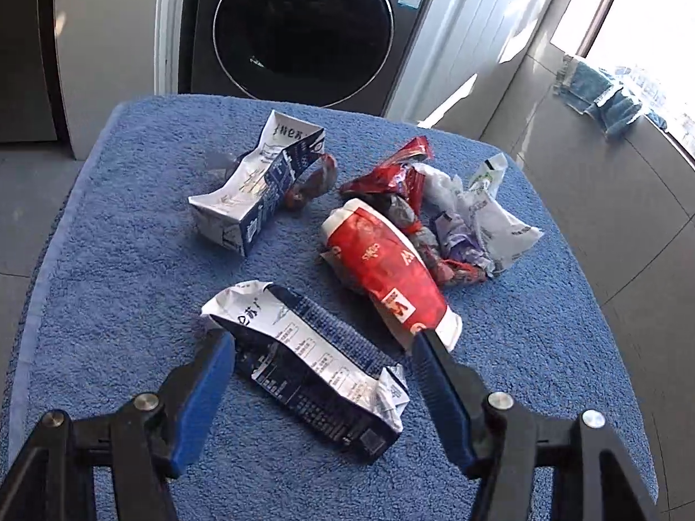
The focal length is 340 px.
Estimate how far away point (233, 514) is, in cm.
14.2
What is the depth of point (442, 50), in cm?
89.4
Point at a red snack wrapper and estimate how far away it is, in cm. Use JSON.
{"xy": [376, 253], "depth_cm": 23.7}
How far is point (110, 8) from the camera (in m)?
0.582
